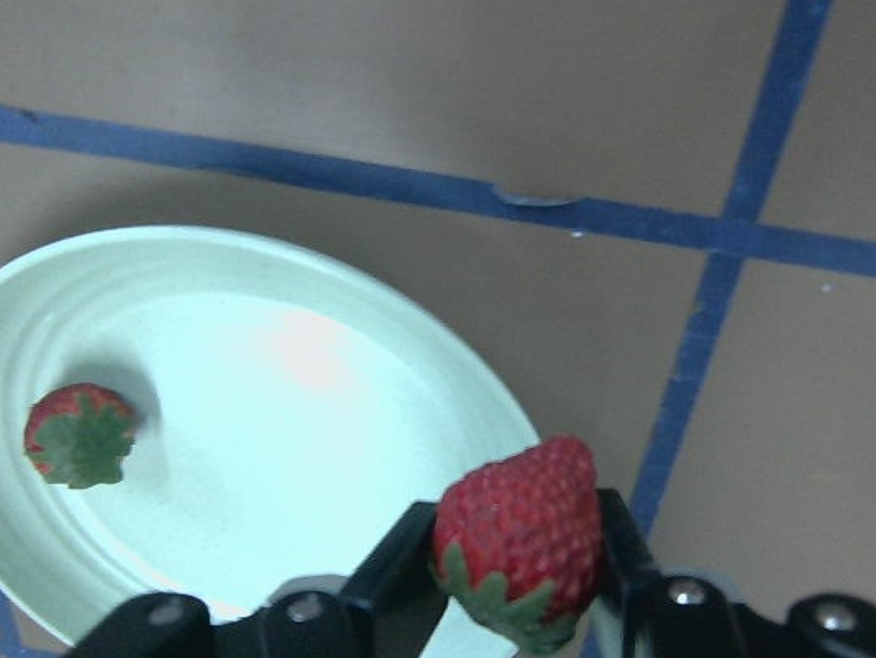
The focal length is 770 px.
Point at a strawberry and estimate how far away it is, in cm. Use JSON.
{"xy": [519, 525], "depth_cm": 12.6}
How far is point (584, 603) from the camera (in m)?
0.128
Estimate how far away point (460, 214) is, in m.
0.203
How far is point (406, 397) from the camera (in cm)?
22.7
